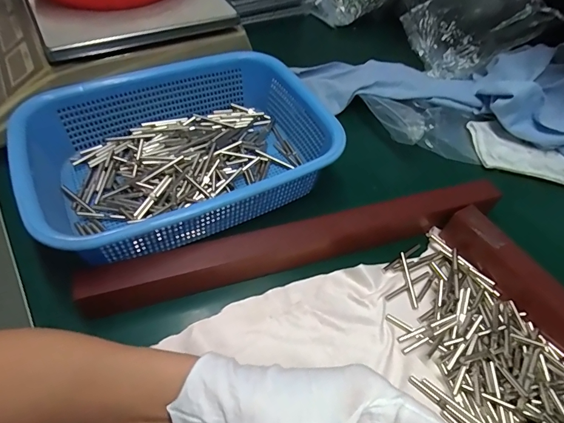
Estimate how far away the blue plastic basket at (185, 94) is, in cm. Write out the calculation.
Edge pixels: (14, 198), (342, 126)
Physical size ≈ 34.1 cm
Apparent size = sqrt((342 - 14)^2 + (198 - 126)^2) = 336 px
Focal length ≈ 360 px
Depth = focal length * physical size / apparent size = 360 * 34.1 / 336 = 36.5 cm
